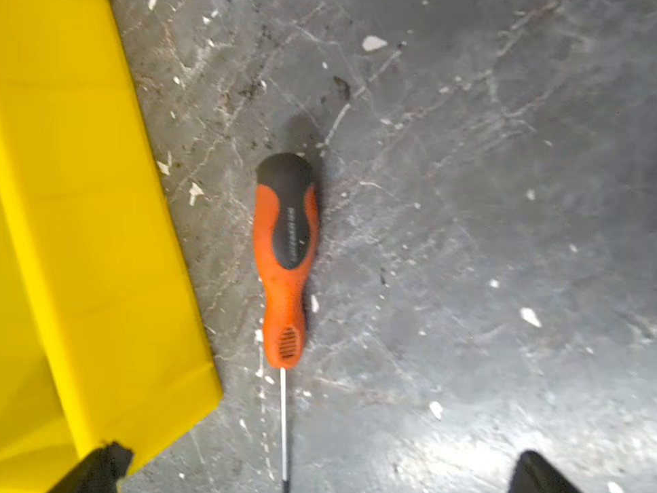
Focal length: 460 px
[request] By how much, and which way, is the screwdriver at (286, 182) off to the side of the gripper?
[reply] Left 0.011 m.
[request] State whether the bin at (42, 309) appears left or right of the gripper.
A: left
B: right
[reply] A
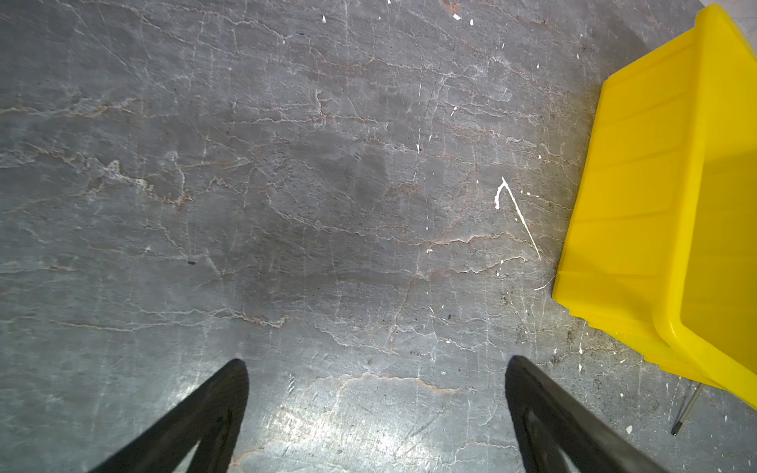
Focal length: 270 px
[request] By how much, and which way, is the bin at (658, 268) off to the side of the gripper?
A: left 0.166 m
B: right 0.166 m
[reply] B
